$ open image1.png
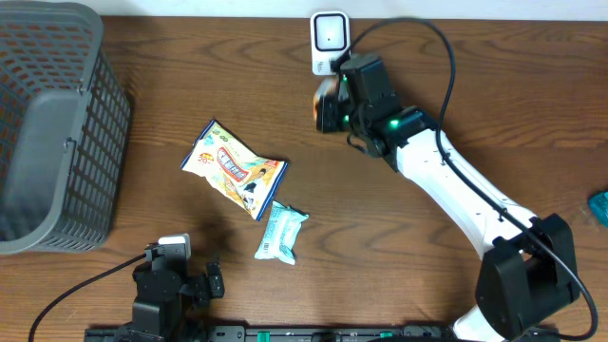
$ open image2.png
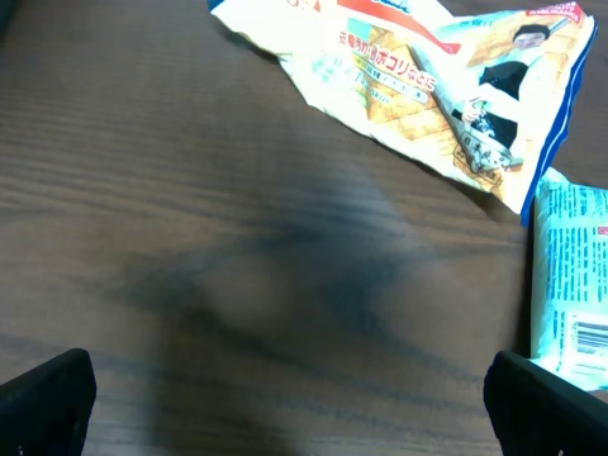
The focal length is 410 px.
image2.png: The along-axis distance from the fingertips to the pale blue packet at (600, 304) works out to 7.7 cm.
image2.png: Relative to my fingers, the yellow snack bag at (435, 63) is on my right.
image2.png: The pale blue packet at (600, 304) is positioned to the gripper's right.
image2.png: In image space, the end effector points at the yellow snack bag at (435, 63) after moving up.
